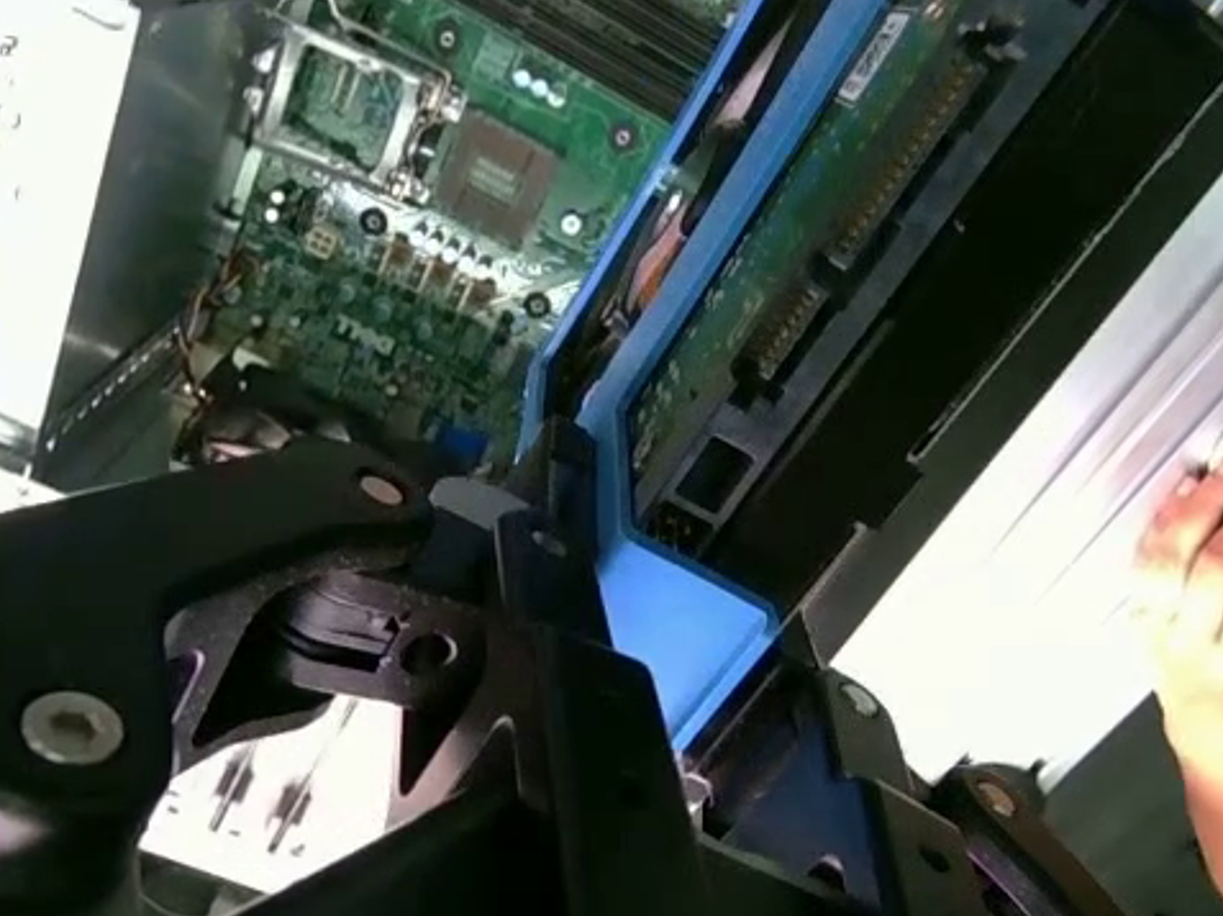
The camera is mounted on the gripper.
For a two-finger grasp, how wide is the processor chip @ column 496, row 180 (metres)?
0.040 metres
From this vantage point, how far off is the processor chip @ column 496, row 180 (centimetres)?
40.6 centimetres
